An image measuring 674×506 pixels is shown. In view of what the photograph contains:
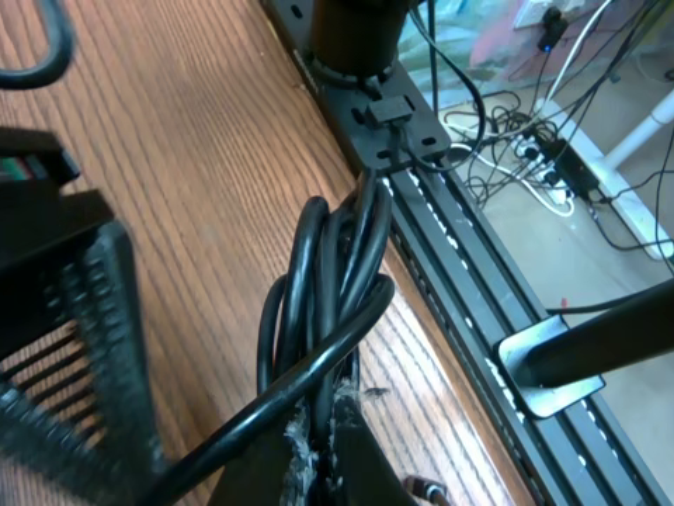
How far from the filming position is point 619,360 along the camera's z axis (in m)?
0.203

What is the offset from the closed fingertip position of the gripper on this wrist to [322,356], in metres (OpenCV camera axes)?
(0.000, -0.014, -0.009)

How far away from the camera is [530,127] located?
1.601 meters

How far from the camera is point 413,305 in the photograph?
0.289 m

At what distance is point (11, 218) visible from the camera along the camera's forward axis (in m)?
0.082

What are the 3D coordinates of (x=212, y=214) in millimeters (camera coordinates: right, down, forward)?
(-81, -25, 297)

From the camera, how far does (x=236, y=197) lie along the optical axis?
0.305 meters

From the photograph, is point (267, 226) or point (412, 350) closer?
point (412, 350)

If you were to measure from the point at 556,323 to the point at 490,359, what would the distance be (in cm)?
4.5

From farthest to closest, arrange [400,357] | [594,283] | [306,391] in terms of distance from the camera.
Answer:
[594,283] > [400,357] > [306,391]

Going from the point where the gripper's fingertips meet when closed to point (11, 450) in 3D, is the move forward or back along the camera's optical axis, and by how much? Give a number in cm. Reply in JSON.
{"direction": "forward", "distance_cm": 2.0}

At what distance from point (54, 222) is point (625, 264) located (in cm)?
165.1

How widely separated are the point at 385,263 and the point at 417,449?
11.3 centimetres

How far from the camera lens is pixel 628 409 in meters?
1.190

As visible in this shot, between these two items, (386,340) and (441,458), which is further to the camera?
(386,340)

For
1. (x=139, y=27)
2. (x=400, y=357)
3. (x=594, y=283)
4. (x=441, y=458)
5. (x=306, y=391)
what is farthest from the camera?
(x=594, y=283)

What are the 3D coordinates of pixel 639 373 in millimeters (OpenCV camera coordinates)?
(823, 327, 1242)

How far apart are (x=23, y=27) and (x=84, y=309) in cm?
34.6

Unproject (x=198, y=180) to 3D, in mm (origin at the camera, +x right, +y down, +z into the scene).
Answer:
(-94, -49, 307)

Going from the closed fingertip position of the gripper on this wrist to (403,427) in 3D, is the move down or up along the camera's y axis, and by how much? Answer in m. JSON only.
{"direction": "down", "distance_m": 0.064}

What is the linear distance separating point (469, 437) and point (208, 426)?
0.476ft

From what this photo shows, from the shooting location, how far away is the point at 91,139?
30.8 centimetres

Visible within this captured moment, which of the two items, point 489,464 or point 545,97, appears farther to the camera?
point 545,97

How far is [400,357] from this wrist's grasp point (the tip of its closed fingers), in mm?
185

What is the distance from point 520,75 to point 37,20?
162.5 cm

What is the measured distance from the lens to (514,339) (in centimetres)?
26.4

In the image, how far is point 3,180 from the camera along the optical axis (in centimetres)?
8.6
